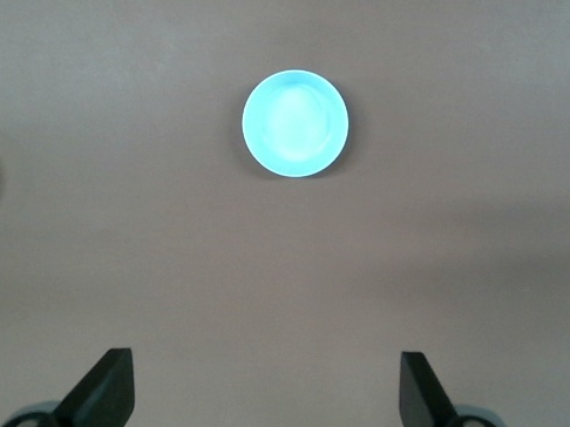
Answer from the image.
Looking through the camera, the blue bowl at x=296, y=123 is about 0.548 meters away.
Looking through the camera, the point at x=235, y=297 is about 0.609 meters away.
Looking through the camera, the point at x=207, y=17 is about 0.532 meters away.
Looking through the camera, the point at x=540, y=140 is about 0.539 meters away.
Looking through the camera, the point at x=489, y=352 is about 0.605 meters away.
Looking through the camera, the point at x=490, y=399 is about 0.620 meters away.
